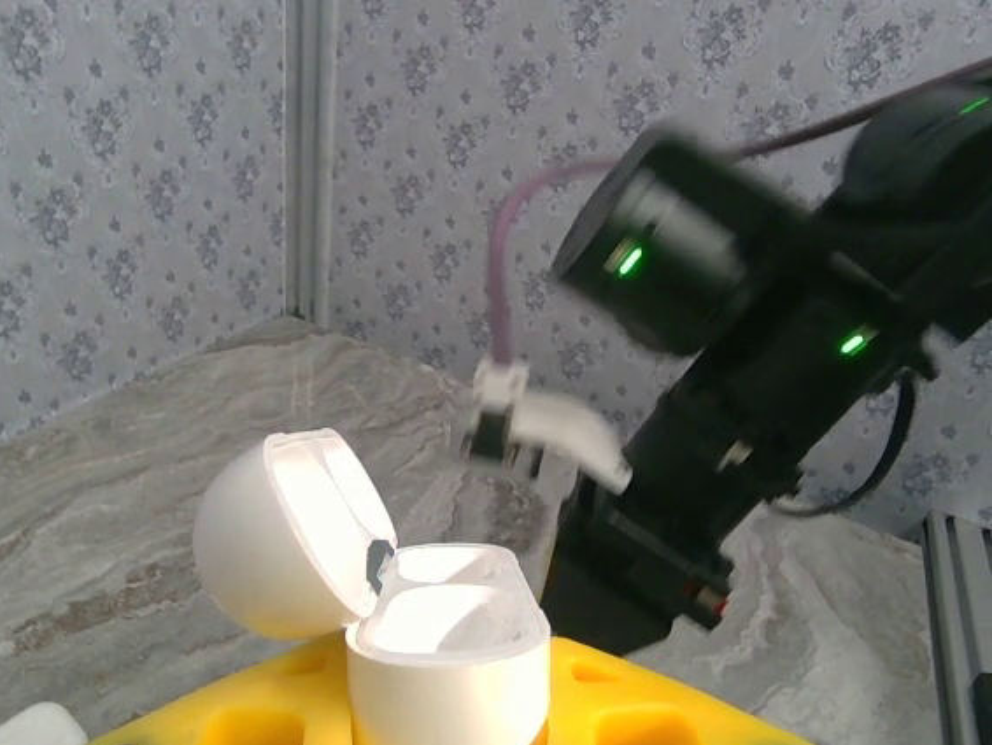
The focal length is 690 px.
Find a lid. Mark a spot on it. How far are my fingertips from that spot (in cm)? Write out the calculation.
Where the fingertips would meet: pixel (441, 675), depth ~ 9.3 cm
Lid: pixel (293, 526), depth ~ 7.3 cm
Forward = object depth - fingertip depth = 7.3 - 9.3 = -2.0 cm
Right of the fingertips ~ -1.6 cm
Down from the fingertips ~ -2.3 cm
Straight-line distance = sqrt(forward**2 + right**2 + down**2) = sqrt((-2.0)**2 + (-1.6)**2 + (-2.3)**2) = 3.4 cm
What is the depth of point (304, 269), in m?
0.89
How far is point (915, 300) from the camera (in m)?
0.20
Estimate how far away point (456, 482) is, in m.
0.60
